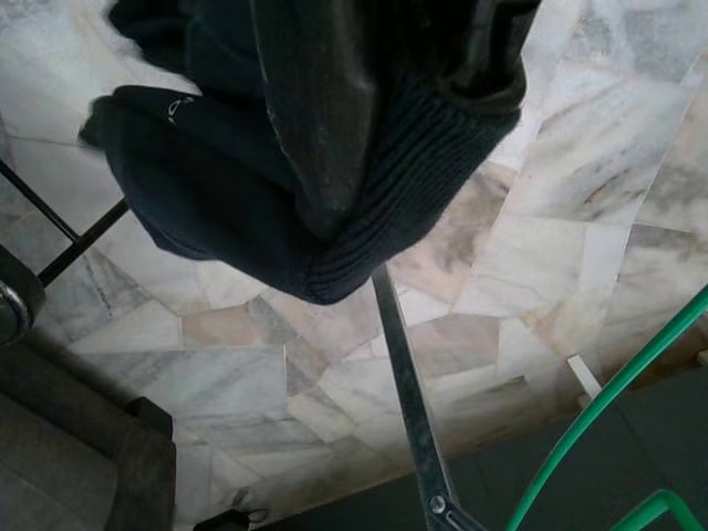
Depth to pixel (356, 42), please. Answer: 7.6 cm
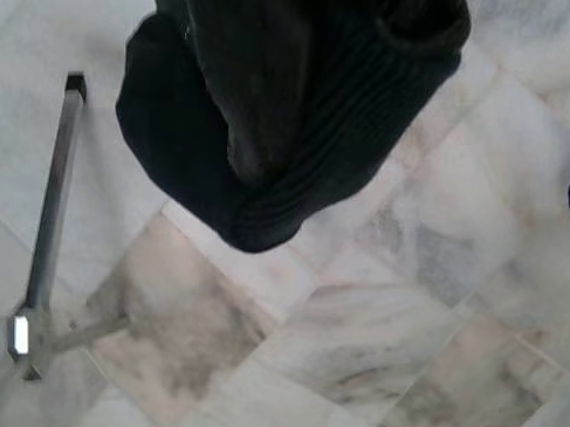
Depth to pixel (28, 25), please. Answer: 59.0 cm
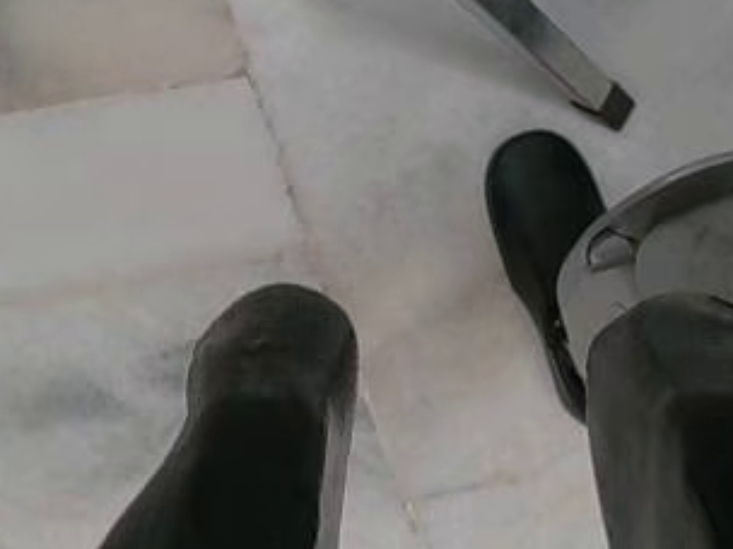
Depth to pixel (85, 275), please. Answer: 59.4 cm
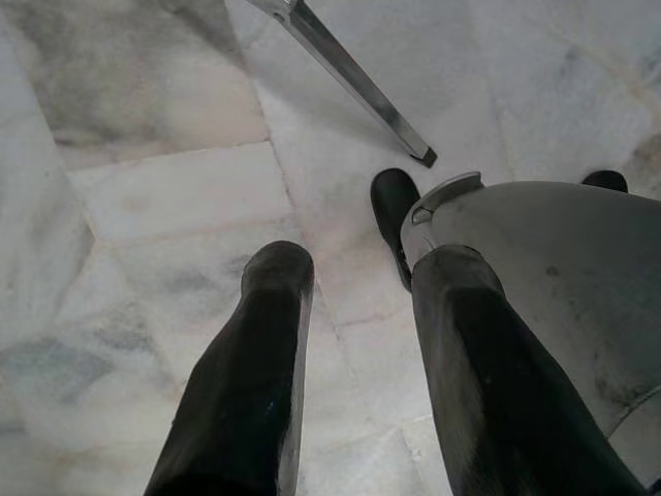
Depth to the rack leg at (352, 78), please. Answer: 34.7 cm
